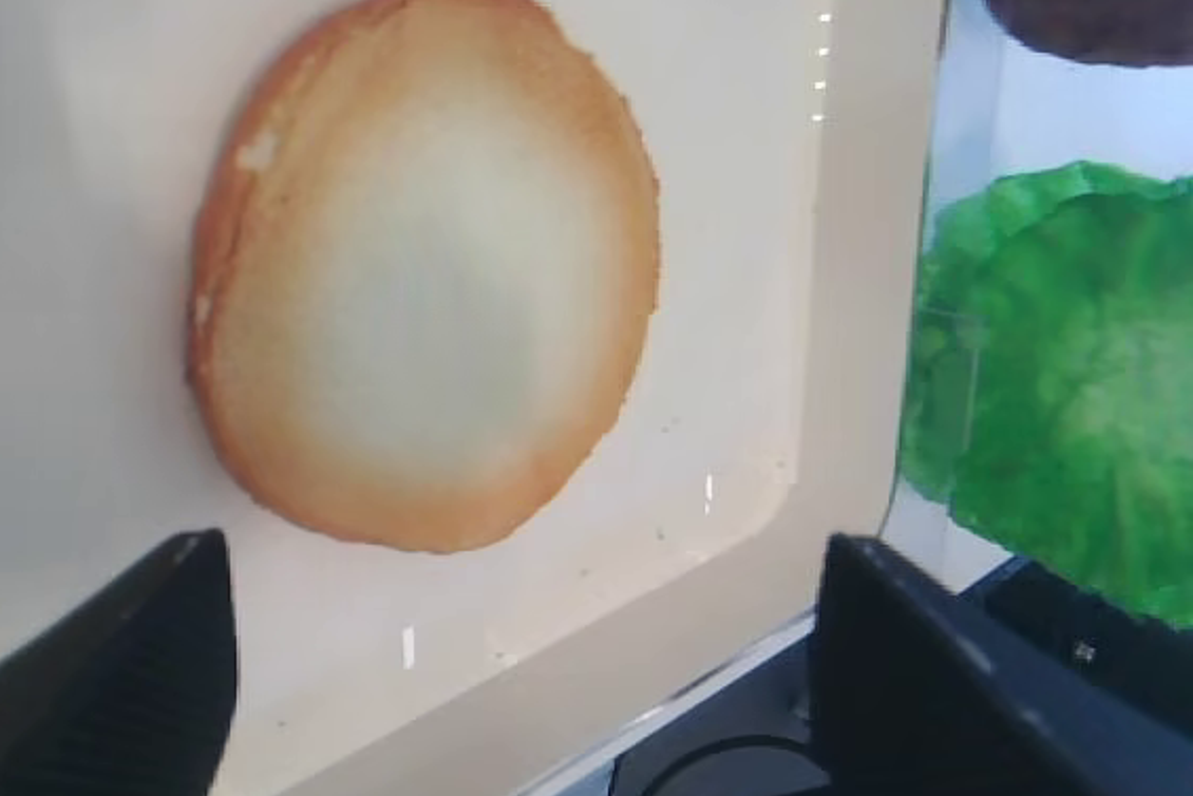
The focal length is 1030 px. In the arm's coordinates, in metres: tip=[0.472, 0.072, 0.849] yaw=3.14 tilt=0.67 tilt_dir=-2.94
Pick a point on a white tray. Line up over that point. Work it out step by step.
White tray: pixel (55, 49)
Going straight down, the gripper lands at: (270, 422)
Offset right in the image ~ -0.028 m
Offset up in the image ~ 0.060 m
Image right, in the arm's axes = (cos(yaw), sin(yaw)) = (cos(3.14), sin(3.14)) = (-1.000, 0.002)
Image up, in the arm's axes = (-sin(yaw), cos(yaw)) = (-0.002, -1.000)
Move = offset right * image right + offset up * image up = -0.028 * (-1.000, 0.002) + 0.060 * (-0.002, -1.000) = (0.028, -0.060) m
Target = tip + move = (0.472, 0.072) + (0.028, -0.060) = (0.500, 0.012) m
Distance to move = sqrt(0.028**2 + (-0.060)**2) = 0.066 m
Lined up before the move (within 0.02 m)? 0.066 >= 0.02, so no
